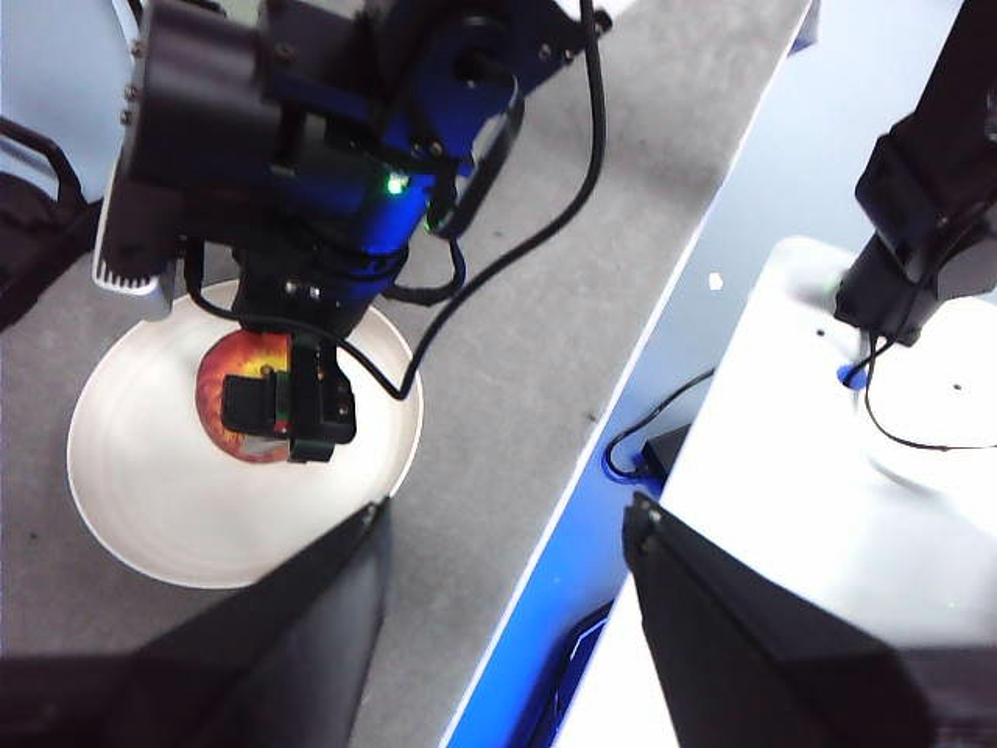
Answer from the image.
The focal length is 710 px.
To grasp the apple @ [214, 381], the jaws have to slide left.
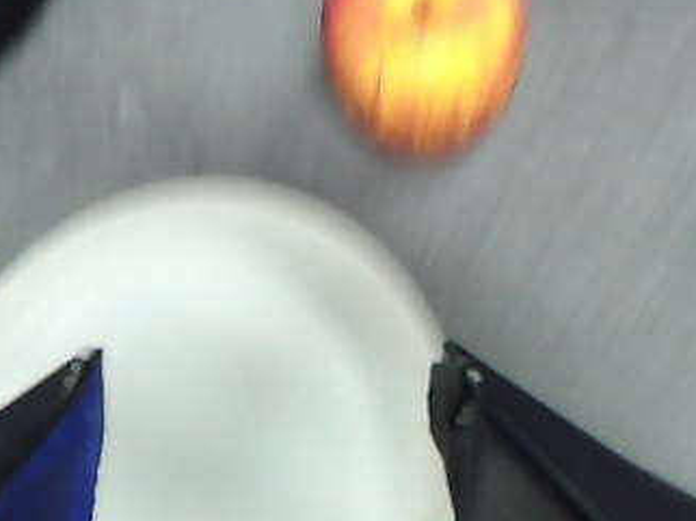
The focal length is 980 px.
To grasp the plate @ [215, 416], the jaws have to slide left.
